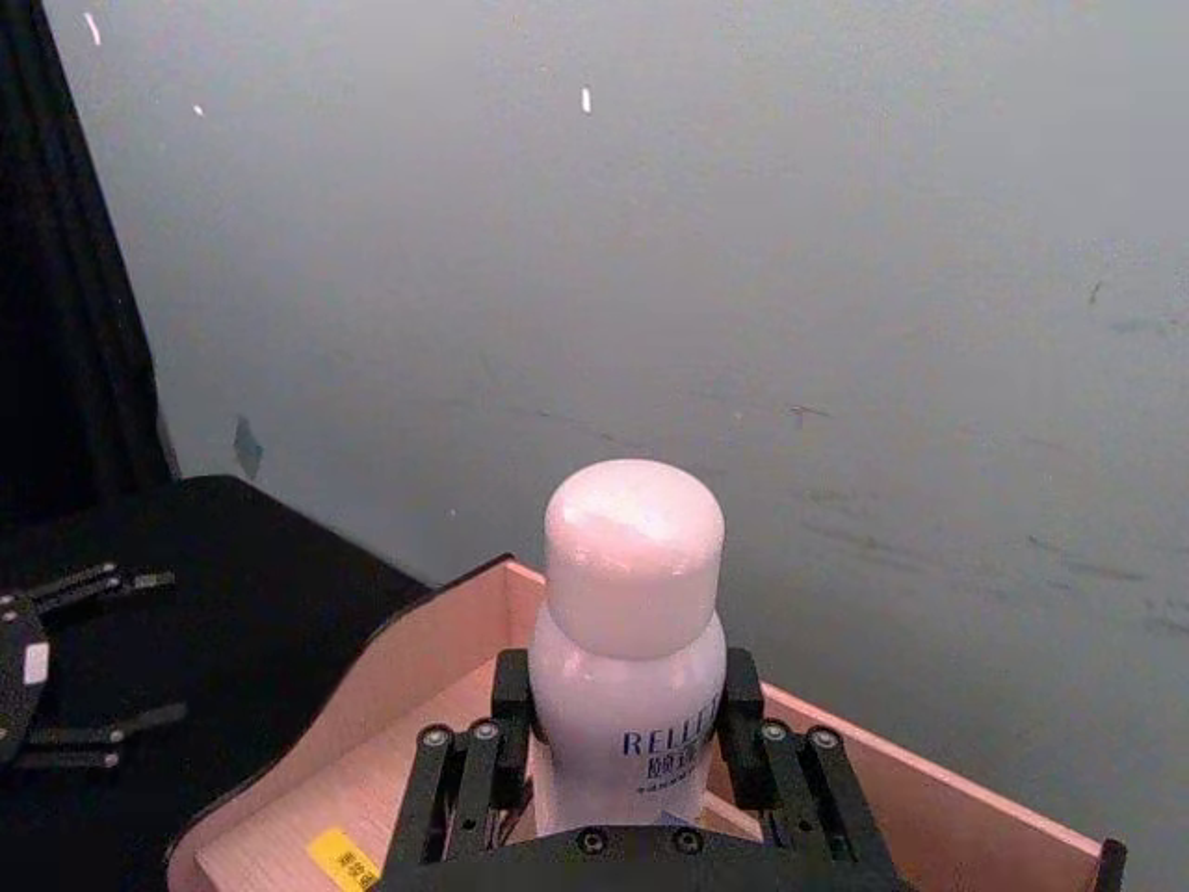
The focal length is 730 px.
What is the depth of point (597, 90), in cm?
36.5
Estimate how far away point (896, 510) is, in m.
0.335
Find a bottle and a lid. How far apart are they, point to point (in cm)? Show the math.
Bottle: pixel (628, 645), depth ≈ 13.1 cm
Lid: pixel (634, 524), depth ≈ 12.6 cm
Gap across the image ≈ 2.2 cm
Depth gap = 13.1 - 12.6 = 0.5 cm
Total distance = √(gap across the image² + depth gap²) = √(2.2² + 0.5²) = 2.3 cm
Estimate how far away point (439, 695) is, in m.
0.369
